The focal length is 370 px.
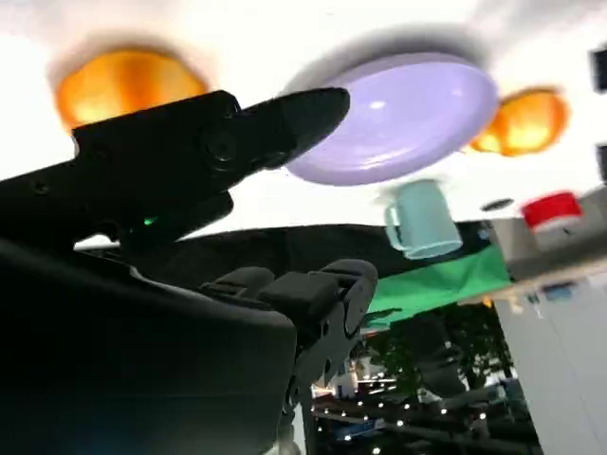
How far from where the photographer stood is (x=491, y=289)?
120.1cm

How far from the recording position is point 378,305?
1200mm

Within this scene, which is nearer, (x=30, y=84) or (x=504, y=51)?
(x=30, y=84)

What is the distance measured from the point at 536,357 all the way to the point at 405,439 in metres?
3.338

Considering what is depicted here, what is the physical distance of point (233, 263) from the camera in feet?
3.015

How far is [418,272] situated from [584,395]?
184.3 centimetres

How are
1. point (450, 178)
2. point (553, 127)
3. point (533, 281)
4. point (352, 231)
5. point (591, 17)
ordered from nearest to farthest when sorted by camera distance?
point (591, 17) < point (553, 127) < point (450, 178) < point (352, 231) < point (533, 281)

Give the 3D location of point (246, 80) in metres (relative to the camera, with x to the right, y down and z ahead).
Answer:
(-0.043, -0.112, 0.274)

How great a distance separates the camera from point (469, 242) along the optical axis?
3.892 ft

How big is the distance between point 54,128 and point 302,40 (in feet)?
0.665

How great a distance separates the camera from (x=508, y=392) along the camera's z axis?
4602 millimetres

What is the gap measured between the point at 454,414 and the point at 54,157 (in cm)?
594.4

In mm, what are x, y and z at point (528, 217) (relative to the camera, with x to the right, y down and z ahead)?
(451, -27, 739)

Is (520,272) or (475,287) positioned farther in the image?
(520,272)

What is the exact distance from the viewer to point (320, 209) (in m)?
0.574

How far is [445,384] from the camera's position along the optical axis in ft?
8.258

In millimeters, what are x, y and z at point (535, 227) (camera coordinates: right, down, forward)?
(463, -6, 737)

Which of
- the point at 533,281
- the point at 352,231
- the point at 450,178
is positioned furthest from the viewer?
the point at 533,281

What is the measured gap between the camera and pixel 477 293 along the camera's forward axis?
1216 millimetres

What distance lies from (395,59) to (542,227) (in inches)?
25.17

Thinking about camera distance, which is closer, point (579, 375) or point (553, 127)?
point (553, 127)

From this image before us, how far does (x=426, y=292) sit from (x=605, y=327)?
1541 millimetres

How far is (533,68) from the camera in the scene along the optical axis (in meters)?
0.322
